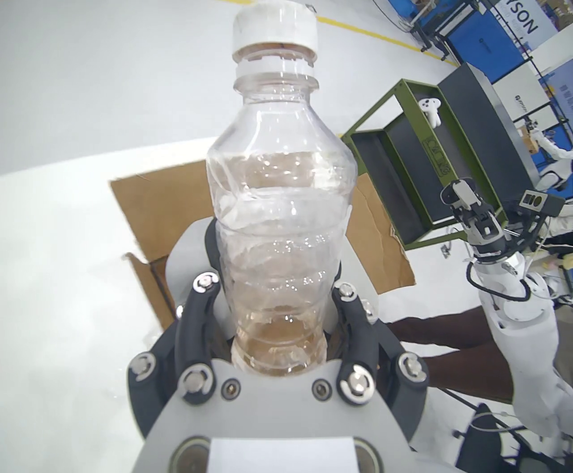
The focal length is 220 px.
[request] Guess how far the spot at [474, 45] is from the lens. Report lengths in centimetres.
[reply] 361.3 centimetres
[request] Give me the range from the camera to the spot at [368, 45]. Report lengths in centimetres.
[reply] 273.2 centimetres
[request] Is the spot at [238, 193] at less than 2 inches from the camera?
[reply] no
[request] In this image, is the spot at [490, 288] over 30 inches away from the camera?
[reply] no
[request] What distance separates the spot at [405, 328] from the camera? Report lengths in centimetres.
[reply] 115.0 centimetres
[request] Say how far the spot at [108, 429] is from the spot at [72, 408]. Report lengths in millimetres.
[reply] 69 millimetres
